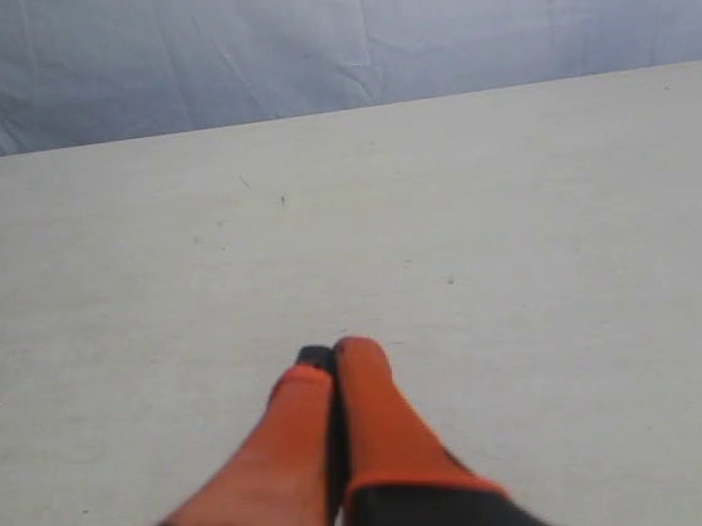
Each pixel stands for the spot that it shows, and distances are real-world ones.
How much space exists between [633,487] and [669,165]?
0.29 meters

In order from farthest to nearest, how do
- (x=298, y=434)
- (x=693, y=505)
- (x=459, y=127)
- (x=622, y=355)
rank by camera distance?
(x=459, y=127) → (x=622, y=355) → (x=693, y=505) → (x=298, y=434)

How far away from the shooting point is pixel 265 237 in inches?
18.99

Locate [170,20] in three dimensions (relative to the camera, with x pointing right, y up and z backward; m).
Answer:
(-0.203, 0.272, -0.677)

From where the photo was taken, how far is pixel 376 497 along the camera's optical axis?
2.74 inches

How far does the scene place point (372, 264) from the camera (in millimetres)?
437

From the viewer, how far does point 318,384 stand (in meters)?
0.10

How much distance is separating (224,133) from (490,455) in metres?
0.46

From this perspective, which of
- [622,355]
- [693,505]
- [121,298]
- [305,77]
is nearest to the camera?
[693,505]

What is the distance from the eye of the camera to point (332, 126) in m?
0.63

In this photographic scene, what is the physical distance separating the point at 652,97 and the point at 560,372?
354mm

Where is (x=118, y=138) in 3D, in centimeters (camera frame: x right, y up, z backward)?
(-29.9, 16.0, -78.3)

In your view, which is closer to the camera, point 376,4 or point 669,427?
point 669,427

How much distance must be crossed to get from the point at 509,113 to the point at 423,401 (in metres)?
0.35

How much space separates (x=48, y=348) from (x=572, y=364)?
329 mm

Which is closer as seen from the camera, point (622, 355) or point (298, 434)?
point (298, 434)

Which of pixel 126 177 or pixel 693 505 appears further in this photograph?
pixel 126 177

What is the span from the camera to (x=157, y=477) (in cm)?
32.4

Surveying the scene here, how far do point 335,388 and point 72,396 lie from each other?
0.33m

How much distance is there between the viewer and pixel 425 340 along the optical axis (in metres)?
0.37

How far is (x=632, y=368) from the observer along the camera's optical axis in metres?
0.34

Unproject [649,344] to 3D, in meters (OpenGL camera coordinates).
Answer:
(0.162, -0.044, -0.349)

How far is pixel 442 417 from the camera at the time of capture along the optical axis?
1.080 ft
